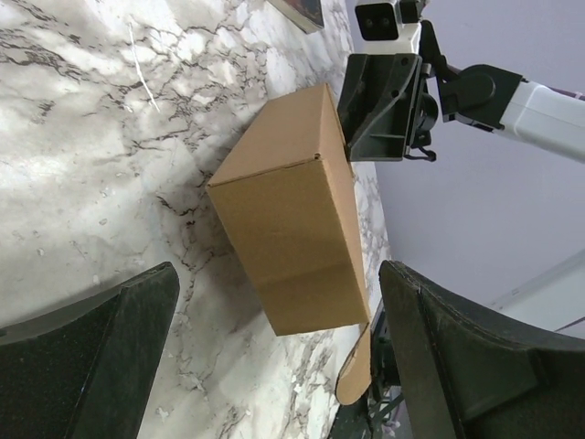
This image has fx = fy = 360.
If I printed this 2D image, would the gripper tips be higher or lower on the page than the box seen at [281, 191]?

lower

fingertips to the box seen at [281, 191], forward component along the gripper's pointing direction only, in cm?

approx. 2.6cm

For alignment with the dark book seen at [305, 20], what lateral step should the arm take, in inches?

right: 0.8in

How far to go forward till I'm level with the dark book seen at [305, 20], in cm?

approx. 33.6cm

